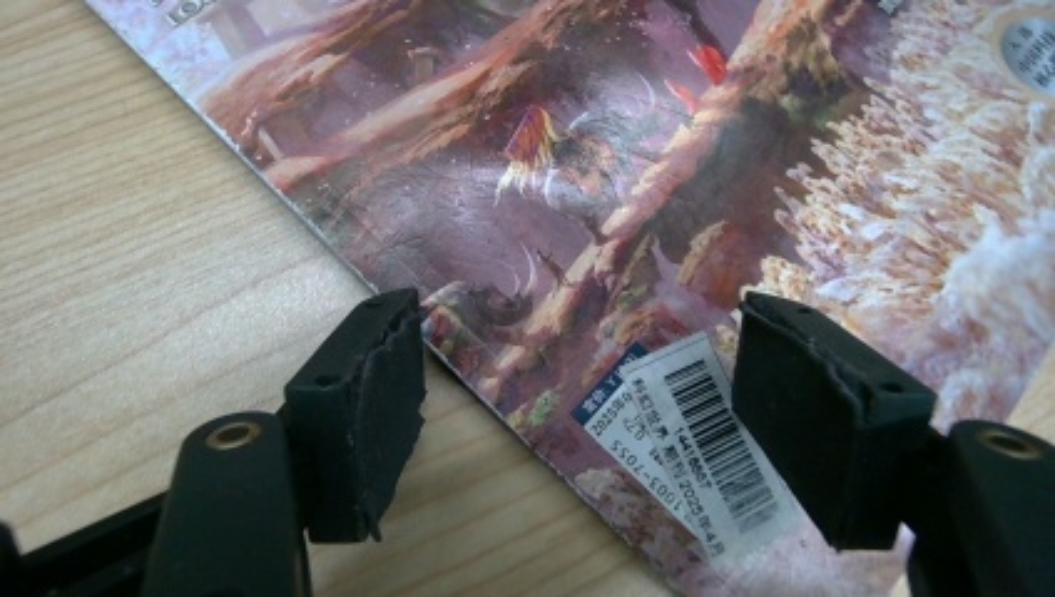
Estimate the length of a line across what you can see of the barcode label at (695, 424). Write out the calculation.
Physical size: about 4.1 cm
Endpoints: (659, 351), (756, 545)
Apparent size = sqrt((756 - 659)^2 + (545 - 351)^2) = 217 px
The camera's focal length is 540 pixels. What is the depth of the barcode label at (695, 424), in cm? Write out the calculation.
Distance = focal length * physical size / apparent size = 540 * 4.1 / 217 = 10.2 cm
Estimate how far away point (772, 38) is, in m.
0.132
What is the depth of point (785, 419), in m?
0.080
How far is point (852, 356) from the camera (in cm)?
7.1
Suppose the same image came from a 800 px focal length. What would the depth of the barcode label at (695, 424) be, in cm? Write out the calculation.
Distance = focal length * physical size / apparent size = 800 * 4.1 / 217 = 15.1 cm
